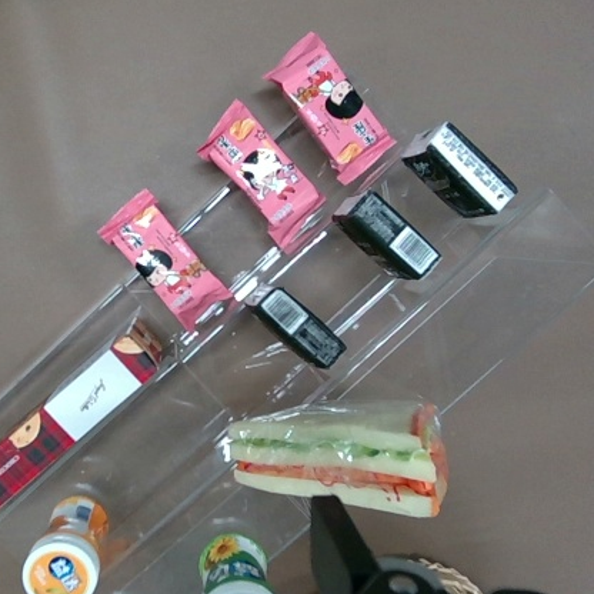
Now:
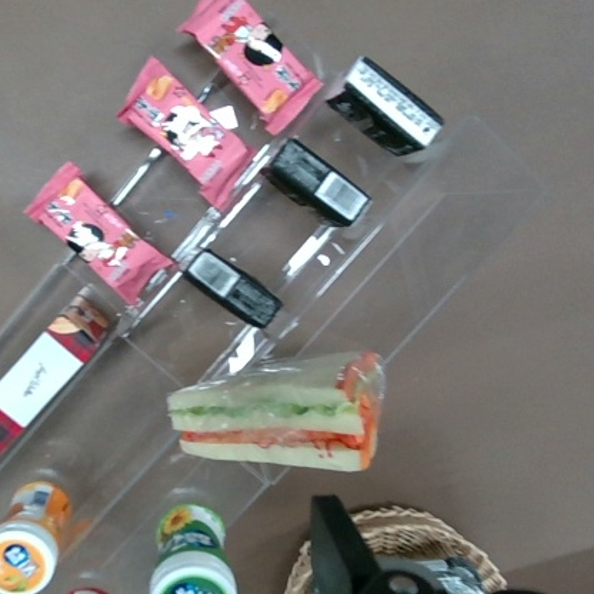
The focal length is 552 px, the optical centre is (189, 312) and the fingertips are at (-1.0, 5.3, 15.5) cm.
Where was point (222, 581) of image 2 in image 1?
out of view
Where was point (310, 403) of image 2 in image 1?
[382, 446]
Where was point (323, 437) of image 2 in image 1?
[390, 481]
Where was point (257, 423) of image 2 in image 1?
[322, 460]
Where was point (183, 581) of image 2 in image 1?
out of view
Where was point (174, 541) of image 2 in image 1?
[223, 570]
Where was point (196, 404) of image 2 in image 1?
[258, 436]
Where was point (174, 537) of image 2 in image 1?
[222, 566]
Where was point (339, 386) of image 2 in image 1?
[413, 433]
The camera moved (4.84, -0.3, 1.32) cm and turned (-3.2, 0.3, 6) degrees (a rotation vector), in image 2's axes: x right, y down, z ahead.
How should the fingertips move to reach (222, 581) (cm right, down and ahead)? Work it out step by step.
Same point in image 1: out of view, so can't triangulate
Depth by eye ≈ 33.5 cm
Right of the camera ≈ 2.0 cm
Down from the camera ≈ 16.5 cm
Offset = (right, down, depth) - fingertips = (2.0, 16.5, 33.5) - (-1.0, 5.3, 15.5) = (3.0, 11.2, 18.0) cm
Between the fingers? no
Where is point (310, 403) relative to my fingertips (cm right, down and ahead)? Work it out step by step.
Same point in image 1: (382, 446)
Lens distortion: small
Corrected for the turn = (382, 446) rotated by (3.2, -0.3, -6) degrees = (388, 393)
Disparity in x = 388 - 310 = 78 px
Pixels from centre = 388 - 189 = 199 px
Depth = (focal length * move right - pixels from centre * move ahead) / disparity = (552 * 4.84 - 199 * 1.32) / 78 = (2671.68 - 262.68) / 78 = 2409 / 78 = 30.9 cm
Right of the camera = (x - centre x) * depth / focal length = (310 - 189) * 30.9 / 552 = 6.8 cm
Down from the camera = (y - centre y) * depth / focal length = (403 - 312) * 30.9 / 552 = 5.1 cm
Offset = (right, down, depth) - fingertips = (6.8, 5.1, 30.9) - (-1.0, 5.3, 15.5) = (7.8, -0.2, 15.4) cm
Between the fingers? no
